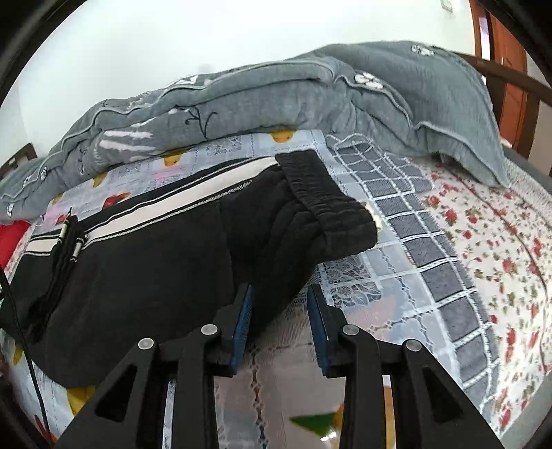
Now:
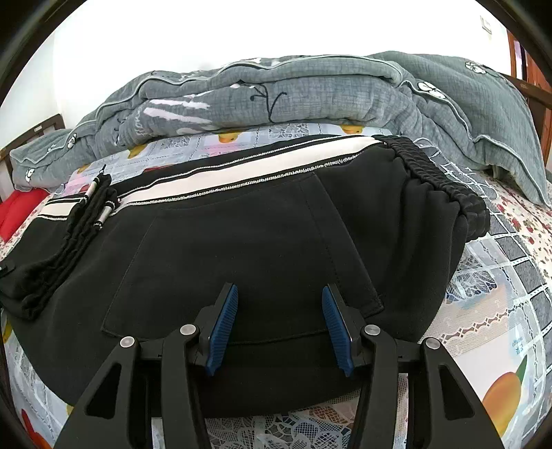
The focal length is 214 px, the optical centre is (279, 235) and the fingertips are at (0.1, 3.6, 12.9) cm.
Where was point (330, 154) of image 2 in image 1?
[234, 181]
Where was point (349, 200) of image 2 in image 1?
[240, 224]
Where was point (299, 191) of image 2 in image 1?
[207, 219]
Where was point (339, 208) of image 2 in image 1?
[233, 232]
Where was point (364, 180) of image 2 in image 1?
[253, 204]
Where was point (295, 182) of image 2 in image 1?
[205, 211]
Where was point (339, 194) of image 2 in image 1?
[234, 220]
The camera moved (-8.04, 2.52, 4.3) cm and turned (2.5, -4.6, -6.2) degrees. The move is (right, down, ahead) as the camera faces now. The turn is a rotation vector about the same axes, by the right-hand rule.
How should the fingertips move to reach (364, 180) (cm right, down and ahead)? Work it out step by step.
In image 1: (253, 204)
Lens distortion: too large to triangulate
Depth by eye ≈ 15.2 cm
Right of the camera ≈ 6.6 cm
Down from the camera ≈ -4.3 cm
From the fingertips = (right, down, depth) - fingertips = (6.6, -4.3, 15.2) - (0.1, 3.6, 12.9) = (6.5, -7.9, 2.3) cm
Between the fingers? no
